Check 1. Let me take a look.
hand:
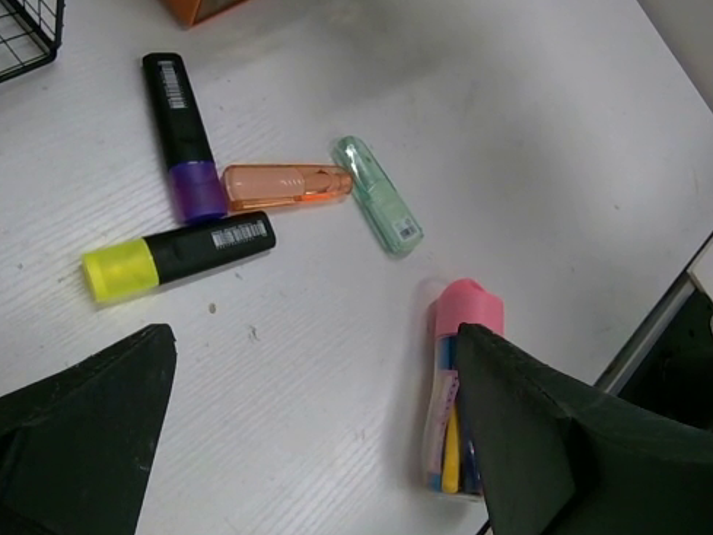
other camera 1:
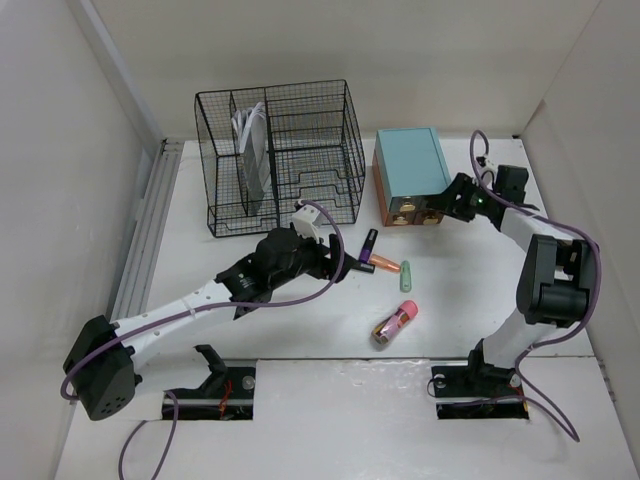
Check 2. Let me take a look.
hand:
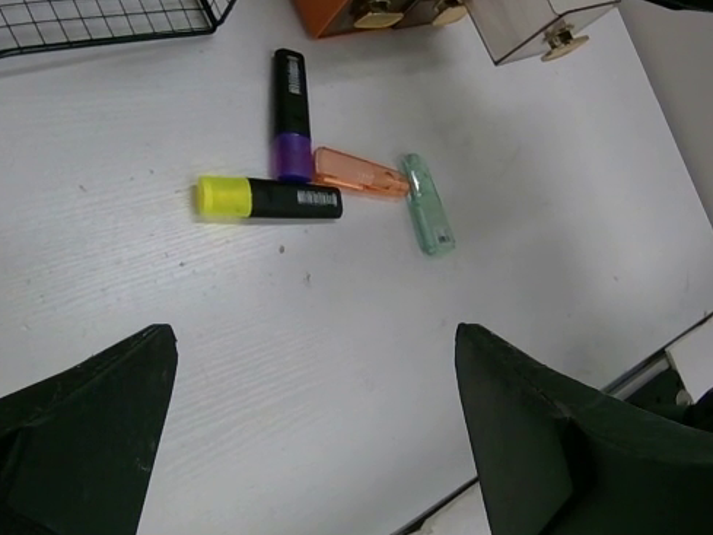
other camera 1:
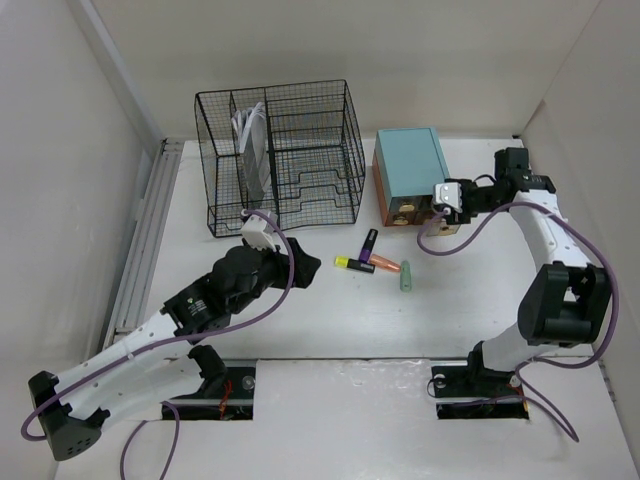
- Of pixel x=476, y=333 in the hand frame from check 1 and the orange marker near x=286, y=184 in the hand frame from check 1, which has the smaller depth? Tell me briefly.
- pixel x=476, y=333 in the hand frame from check 1
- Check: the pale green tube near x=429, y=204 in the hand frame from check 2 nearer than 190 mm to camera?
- No
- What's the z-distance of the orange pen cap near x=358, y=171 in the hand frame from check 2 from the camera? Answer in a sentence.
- I'd say 428 mm.
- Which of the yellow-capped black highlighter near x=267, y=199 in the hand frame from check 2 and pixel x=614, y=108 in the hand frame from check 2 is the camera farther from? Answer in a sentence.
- I'd go with pixel x=614, y=108 in the hand frame from check 2.
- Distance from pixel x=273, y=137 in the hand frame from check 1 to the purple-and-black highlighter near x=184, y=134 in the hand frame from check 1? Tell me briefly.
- 63 mm
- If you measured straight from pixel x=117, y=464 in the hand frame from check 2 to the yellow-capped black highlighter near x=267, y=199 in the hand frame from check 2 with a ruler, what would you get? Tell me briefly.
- Around 284 mm.
